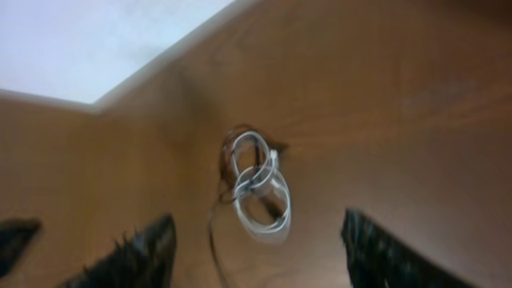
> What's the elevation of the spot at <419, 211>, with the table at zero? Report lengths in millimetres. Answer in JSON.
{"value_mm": 0}
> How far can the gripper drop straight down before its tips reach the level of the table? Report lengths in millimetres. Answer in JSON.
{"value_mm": 301}
